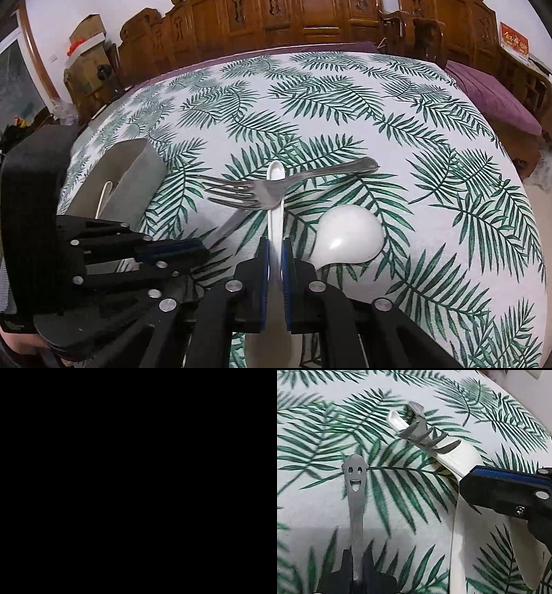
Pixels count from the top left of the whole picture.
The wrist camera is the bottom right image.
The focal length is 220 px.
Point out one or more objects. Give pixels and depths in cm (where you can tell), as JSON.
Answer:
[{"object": "fork", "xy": [423, 433]}, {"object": "metal spoon", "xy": [355, 489], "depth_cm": 14.9}]

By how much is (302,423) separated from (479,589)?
0.690 ft

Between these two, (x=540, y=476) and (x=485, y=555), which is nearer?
(x=540, y=476)

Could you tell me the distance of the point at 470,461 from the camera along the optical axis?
17.2 centimetres

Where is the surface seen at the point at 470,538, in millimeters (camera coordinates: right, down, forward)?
(45, 42, 161)

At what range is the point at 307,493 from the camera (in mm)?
142

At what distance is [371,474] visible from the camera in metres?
0.168

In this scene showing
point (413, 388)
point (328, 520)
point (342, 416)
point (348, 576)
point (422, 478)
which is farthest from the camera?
point (413, 388)

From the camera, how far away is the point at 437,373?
12.75 inches

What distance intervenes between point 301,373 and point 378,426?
0.151m

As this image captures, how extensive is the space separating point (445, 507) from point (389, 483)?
0.048 meters

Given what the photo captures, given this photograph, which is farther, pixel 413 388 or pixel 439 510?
pixel 413 388

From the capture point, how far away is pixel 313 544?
123 mm

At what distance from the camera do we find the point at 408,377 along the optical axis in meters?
0.289

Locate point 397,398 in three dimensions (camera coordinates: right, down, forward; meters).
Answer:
(-0.015, -0.098, 0.244)

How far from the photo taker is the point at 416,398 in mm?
255

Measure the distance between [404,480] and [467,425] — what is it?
0.125m

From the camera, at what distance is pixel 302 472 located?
151 millimetres
